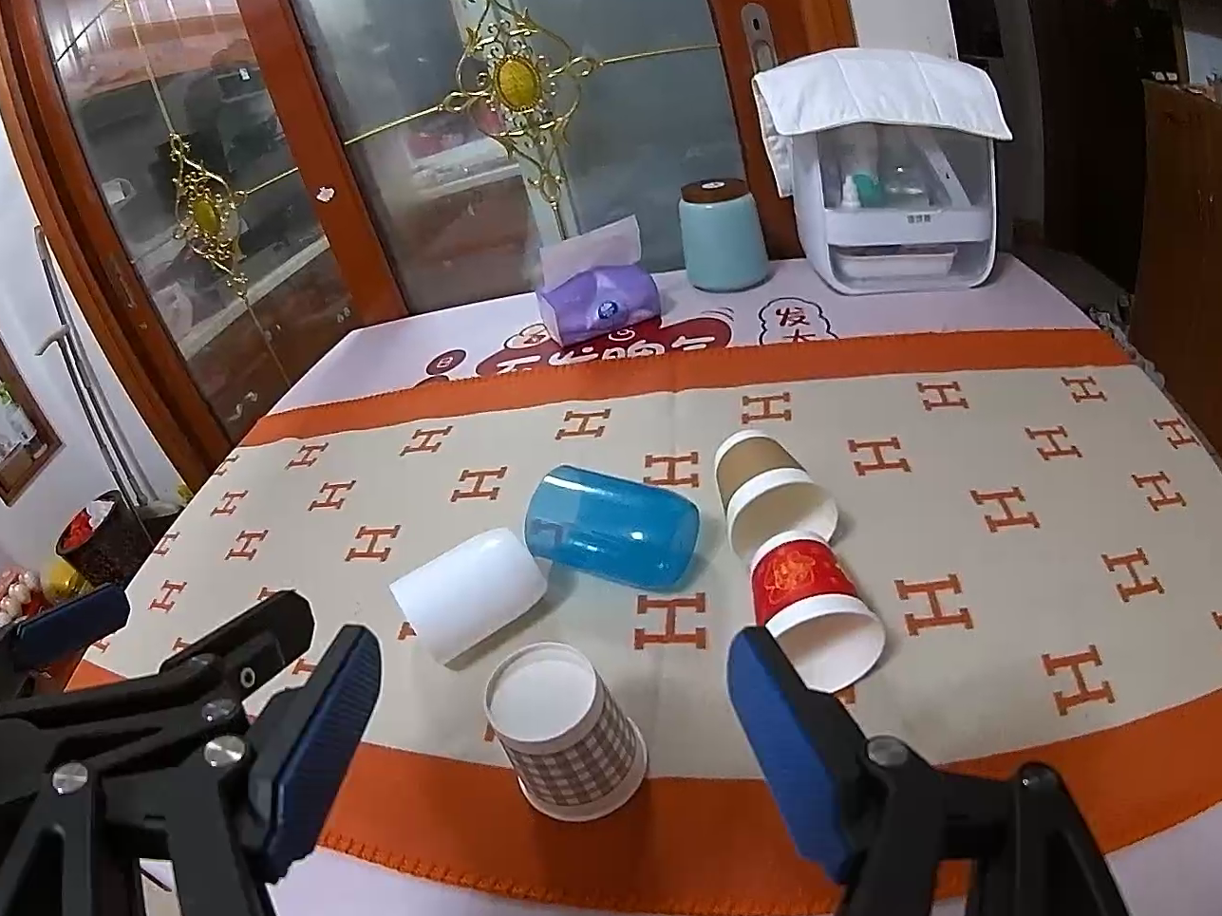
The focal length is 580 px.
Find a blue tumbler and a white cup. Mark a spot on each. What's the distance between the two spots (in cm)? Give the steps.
Blue tumbler: at (617, 530), depth ~ 36.2 cm
White cup: at (485, 581), depth ~ 36.1 cm
Difference in the image plane ~ 8.9 cm
Depth difference = 36.2 - 36.1 = 0.1 cm
Distance = sqrt(difference in the image plane**2 + depth difference**2) = sqrt(8.9**2 + 0.1**2) = 8.9 cm
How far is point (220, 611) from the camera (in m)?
0.472
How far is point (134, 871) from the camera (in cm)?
6.2
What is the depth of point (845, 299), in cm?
61.5
